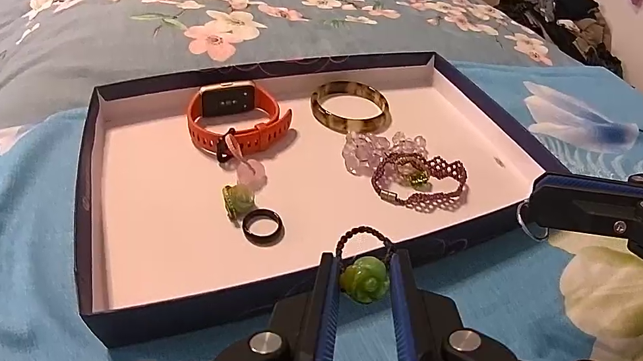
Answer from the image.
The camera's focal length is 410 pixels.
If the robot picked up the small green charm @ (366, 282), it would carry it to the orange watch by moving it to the left in the frame.
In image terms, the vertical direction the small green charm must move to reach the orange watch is up.
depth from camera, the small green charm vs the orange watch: closer
